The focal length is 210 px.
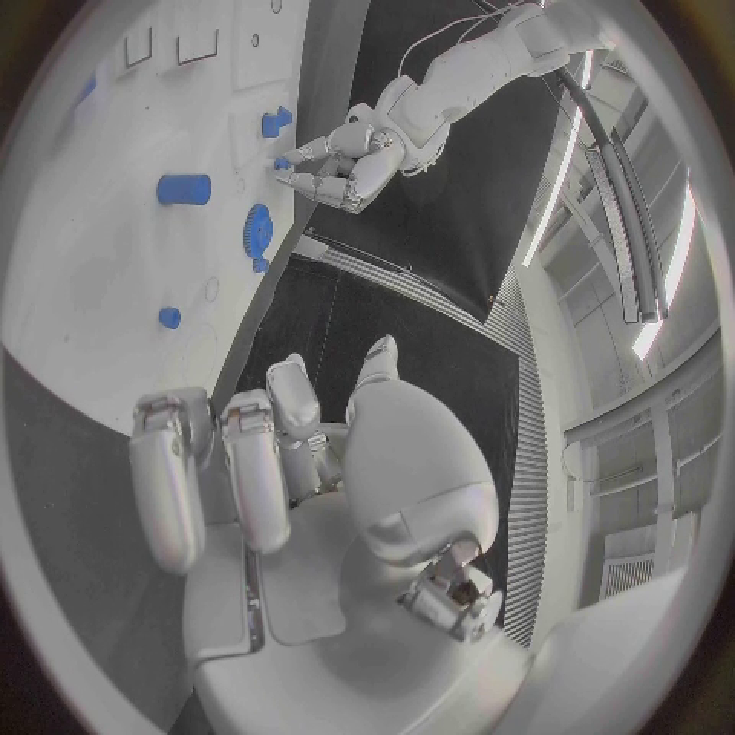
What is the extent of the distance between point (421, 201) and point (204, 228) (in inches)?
37.17

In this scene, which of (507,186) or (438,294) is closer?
(507,186)

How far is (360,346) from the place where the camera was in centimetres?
87.4

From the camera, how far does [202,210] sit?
0.439ft

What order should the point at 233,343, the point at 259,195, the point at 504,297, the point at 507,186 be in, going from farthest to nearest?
the point at 504,297
the point at 507,186
the point at 233,343
the point at 259,195

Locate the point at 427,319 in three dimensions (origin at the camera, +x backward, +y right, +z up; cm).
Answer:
(-98.5, 33.3, 19.0)

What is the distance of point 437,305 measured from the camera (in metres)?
1.103

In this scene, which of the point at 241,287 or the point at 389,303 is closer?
the point at 241,287

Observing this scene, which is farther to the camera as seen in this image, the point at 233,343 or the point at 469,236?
the point at 469,236

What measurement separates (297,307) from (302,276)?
13.8 centimetres

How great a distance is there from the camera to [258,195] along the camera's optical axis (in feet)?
0.720

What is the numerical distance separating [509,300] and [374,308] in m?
1.302

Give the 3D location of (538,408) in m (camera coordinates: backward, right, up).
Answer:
(-1.073, 1.188, -0.221)

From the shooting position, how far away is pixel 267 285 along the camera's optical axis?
1.173ft

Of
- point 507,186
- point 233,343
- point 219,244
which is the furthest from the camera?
point 507,186

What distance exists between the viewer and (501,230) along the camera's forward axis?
2.642 feet

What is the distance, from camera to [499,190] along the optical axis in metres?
0.689

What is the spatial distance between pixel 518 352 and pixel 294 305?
145.7cm

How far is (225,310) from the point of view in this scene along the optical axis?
23.1 cm

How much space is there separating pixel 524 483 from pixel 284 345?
1.357 m

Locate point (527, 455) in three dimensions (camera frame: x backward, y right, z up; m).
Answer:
(-0.929, 0.969, -0.413)

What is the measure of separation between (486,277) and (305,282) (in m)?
0.965

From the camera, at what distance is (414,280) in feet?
3.684
